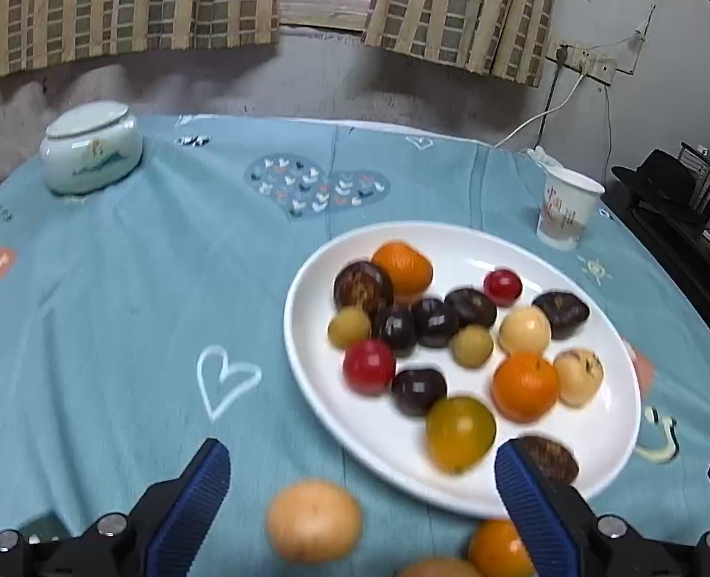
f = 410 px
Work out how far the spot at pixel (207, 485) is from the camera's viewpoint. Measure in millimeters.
It's about 91 mm away.

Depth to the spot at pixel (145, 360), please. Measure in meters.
The spot at pixel (145, 360) sits about 0.239 m away.

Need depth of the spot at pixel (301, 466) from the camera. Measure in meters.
Roughly 0.202 m.

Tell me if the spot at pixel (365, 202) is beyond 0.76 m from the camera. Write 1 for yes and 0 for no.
0

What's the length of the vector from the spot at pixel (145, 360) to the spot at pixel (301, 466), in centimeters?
About 12.4 cm, straight-line.

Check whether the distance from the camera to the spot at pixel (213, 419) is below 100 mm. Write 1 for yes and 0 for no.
0

